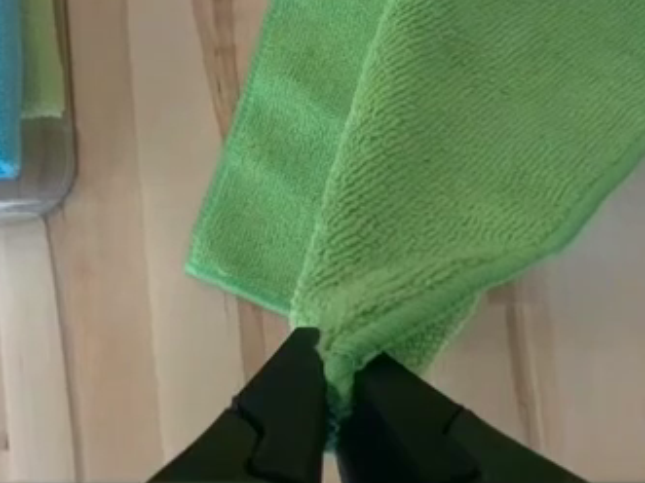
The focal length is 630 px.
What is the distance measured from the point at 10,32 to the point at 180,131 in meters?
0.085

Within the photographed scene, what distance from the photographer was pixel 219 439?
6.6 centimetres

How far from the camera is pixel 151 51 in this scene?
0.299 m

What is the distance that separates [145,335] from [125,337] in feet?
0.035

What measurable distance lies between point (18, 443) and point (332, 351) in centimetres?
27.9

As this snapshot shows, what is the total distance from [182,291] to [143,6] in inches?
5.48

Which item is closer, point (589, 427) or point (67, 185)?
point (589, 427)

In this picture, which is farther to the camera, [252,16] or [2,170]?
[252,16]

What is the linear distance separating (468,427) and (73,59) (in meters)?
0.297

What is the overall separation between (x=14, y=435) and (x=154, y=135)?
17.0cm

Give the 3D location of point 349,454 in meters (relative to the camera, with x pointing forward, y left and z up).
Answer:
(0.088, -0.004, -0.030)

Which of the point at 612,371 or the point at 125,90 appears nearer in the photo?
the point at 612,371

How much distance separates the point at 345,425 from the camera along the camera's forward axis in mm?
88

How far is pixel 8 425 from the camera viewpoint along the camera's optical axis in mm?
311

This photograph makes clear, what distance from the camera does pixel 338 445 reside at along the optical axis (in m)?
0.092

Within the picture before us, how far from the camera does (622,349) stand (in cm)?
25.5

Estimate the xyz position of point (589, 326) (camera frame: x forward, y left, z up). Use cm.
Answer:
(25.7, -10.4, -3.3)

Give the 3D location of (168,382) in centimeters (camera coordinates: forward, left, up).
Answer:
(29.4, 7.3, -6.7)

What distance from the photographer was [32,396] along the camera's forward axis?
308 millimetres

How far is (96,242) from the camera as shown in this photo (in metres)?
0.302

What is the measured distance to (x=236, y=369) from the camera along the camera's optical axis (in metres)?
0.287
